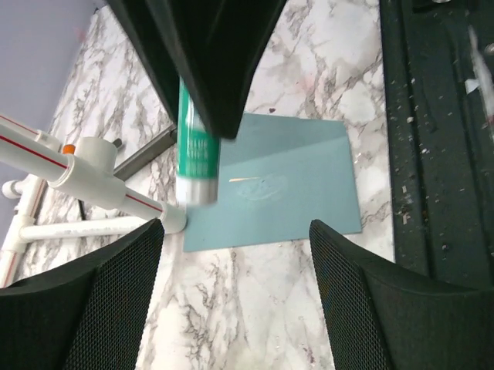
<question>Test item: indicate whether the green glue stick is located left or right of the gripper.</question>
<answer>left</answer>
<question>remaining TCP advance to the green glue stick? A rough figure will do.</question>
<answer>1 cm</answer>
